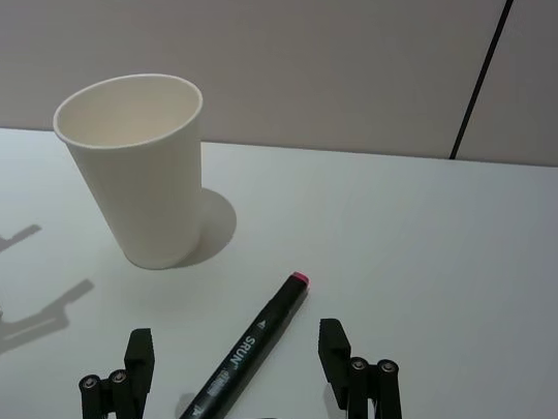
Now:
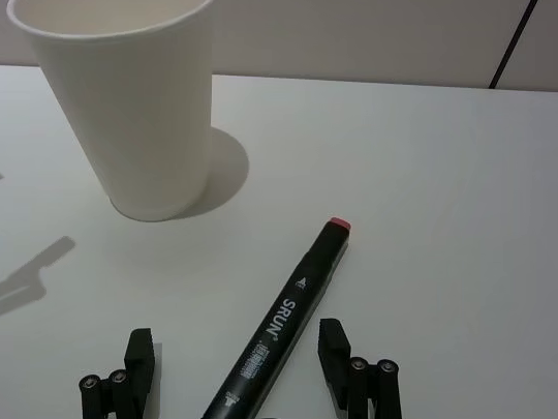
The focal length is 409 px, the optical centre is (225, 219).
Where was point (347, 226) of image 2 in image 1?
[306, 279]
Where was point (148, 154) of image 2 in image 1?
[150, 221]
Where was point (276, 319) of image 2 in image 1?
[238, 351]
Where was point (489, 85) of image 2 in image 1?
[449, 155]
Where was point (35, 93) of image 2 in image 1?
[69, 156]
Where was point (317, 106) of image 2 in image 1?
[299, 172]
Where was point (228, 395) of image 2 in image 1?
[196, 407]
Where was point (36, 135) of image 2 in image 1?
[68, 193]
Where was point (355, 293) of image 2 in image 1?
[309, 333]
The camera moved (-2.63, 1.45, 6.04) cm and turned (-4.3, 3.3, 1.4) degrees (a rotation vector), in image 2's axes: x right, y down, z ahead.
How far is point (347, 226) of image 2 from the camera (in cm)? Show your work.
In image 1: (306, 279)
Lens distortion: small
Corrected for the turn = (306, 279) rotated by (4.3, -3.3, -1.4) degrees = (282, 246)
Parallax in x = 282 − 347 = -65 px
Pixels from centre = 282 − 225 = 57 px
Depth = (focal length × move right − pixels from centre × move ahead) / parallax = (409 × (-2.63) − 57 × 6.04) / (-65) = (-1075.67 − 344.28) / (-65) = -1419.95 / (-65) = 21.8 cm
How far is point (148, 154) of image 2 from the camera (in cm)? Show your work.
In image 1: (150, 221)
Lens distortion: small
Corrected for the turn = (150, 221) rotated by (4.3, -3.3, -1.4) degrees = (125, 192)
Parallax in y = 192 − 154 = 38 px
Pixels from centre = 192 − 219 = -27 px
Depth = (focal length × move down − pixels from centre × move ahead) / parallax = (409 × 1.45 − (-27) × 6.04) / 38 = (593.05 − (-163.08)) / 38 = 756.13 / 38 = 19.9 cm
